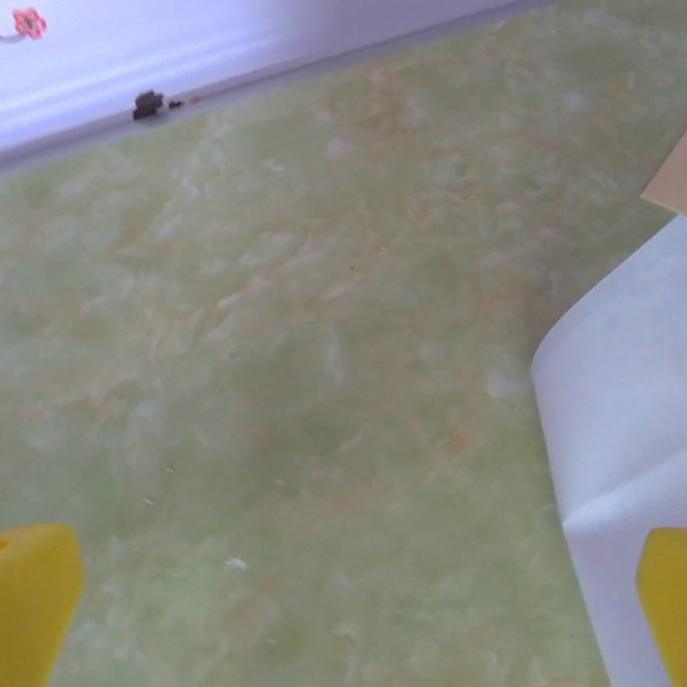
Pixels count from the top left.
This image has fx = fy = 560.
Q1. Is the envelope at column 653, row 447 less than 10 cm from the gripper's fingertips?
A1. Nope.

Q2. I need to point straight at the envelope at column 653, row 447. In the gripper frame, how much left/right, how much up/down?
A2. 12.3 cm right, 8.0 cm down.

